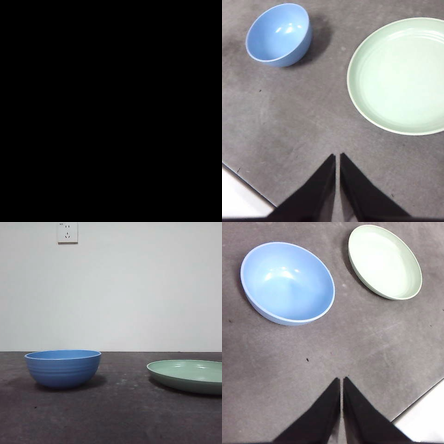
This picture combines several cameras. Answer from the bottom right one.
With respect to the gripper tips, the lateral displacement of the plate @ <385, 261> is 10.2 centimeters to the right.
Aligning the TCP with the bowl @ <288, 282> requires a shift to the left.
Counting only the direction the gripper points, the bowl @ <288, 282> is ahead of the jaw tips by 25.9 centimeters.
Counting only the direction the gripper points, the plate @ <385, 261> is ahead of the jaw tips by 43.1 centimeters.
